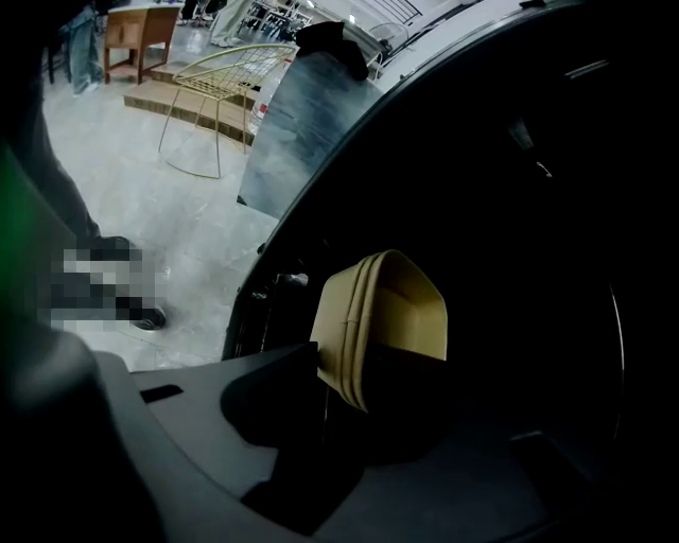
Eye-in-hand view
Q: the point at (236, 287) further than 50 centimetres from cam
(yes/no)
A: yes
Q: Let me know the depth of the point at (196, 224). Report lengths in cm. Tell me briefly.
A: The distance from the camera to the point at (196, 224) is 60.1 centimetres.
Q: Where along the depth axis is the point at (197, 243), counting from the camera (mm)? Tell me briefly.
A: From the viewpoint of this photo, the point at (197, 243) is 591 millimetres away.
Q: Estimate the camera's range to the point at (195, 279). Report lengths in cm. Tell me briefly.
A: In this image, the depth of the point at (195, 279) is roughly 55.6 centimetres.
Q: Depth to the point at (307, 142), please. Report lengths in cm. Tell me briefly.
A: Seen from the camera, the point at (307, 142) lies at a depth of 48.9 centimetres.
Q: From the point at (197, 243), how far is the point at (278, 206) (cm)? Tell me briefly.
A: The real-world distance between the point at (197, 243) and the point at (278, 206) is approximately 44.2 centimetres.
